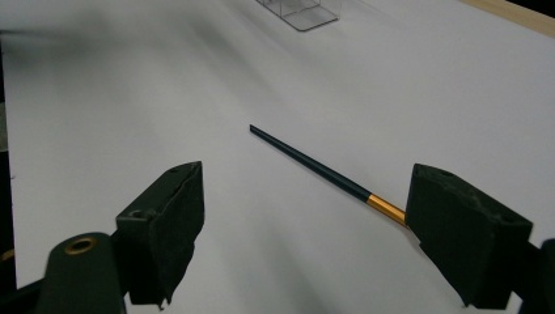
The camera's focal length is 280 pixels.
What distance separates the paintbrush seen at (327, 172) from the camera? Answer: about 19.8 cm
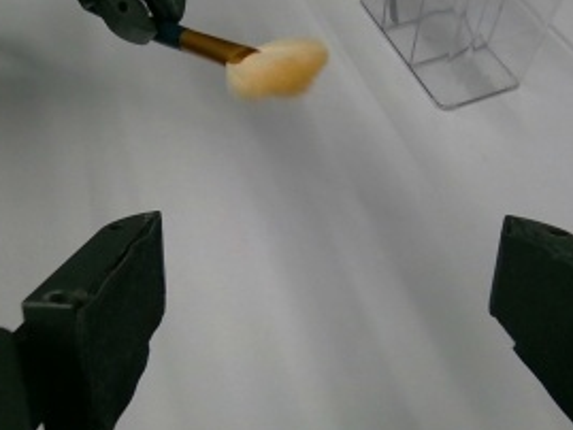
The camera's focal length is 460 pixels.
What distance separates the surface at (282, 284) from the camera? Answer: about 23.7 cm
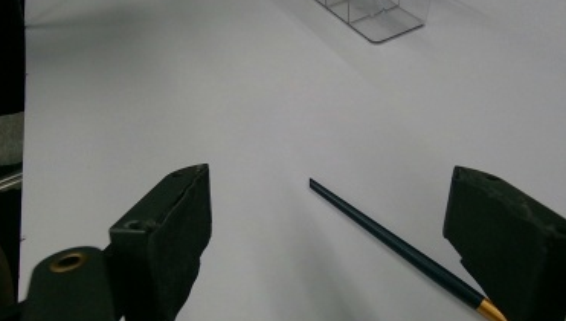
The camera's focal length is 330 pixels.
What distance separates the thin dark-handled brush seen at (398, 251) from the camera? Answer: about 16.9 cm
